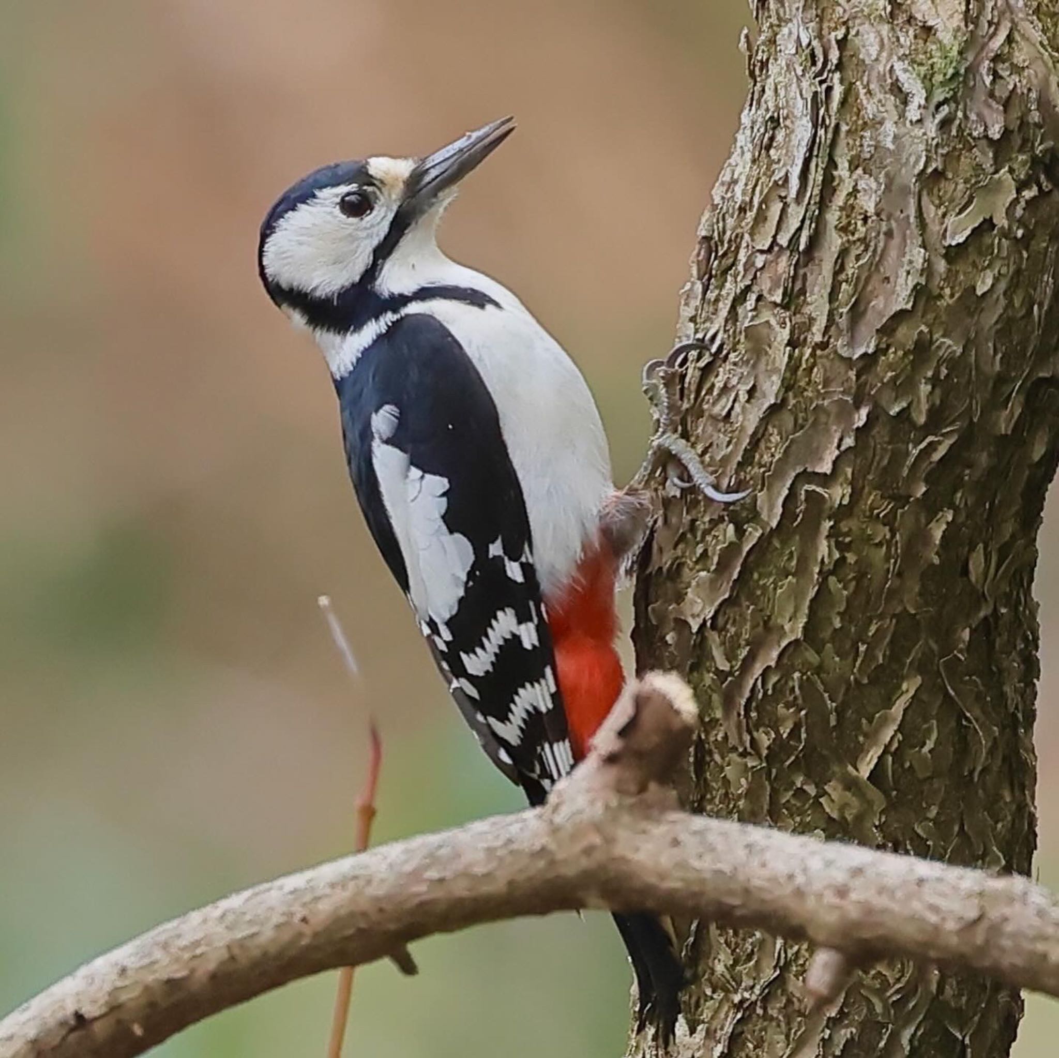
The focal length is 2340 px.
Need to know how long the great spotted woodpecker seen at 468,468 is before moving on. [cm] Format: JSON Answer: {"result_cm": 21.5}
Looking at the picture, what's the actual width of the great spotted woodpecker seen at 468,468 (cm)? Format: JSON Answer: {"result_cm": 5.7}
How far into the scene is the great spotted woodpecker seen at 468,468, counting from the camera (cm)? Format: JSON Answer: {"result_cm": 54.0}
